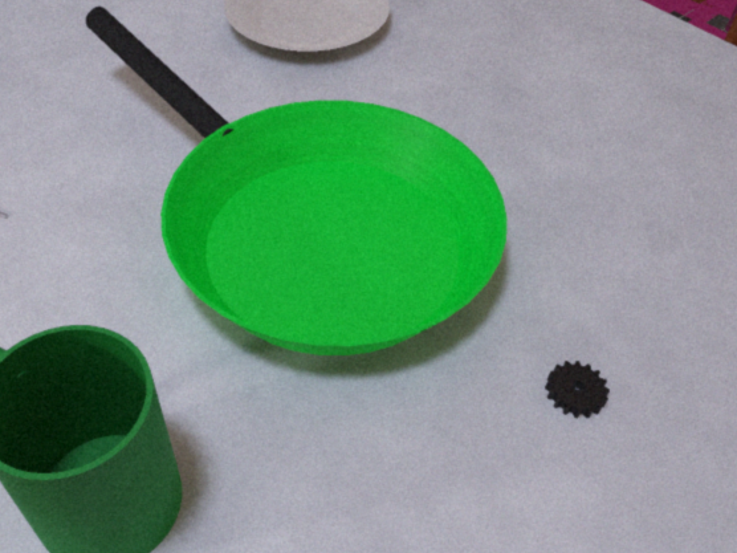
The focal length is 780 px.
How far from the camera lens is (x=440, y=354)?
0.520 m

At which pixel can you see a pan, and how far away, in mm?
[322, 215], 593 mm

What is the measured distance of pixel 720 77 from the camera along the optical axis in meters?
0.743

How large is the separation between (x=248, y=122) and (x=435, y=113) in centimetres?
17.6

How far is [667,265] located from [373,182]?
227 mm

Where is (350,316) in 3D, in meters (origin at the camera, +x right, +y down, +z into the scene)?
(-0.013, 0.027, 0.531)

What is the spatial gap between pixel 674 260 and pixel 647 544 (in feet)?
0.743

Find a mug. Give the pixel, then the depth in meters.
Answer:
(70, 425), 0.437 meters

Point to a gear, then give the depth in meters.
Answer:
(582, 397), 0.495 meters

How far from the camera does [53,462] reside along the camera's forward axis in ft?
1.451

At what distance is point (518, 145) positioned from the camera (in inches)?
26.19

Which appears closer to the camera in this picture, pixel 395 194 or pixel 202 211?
pixel 202 211

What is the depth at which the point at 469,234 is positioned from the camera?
0.572 m

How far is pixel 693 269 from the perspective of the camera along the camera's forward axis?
584mm

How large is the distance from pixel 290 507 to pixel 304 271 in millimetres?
176

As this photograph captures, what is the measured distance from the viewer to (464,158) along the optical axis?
23.19 inches

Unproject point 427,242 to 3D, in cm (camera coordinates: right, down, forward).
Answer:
(4.3, -2.6, 58.1)

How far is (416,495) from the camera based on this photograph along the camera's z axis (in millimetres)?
454
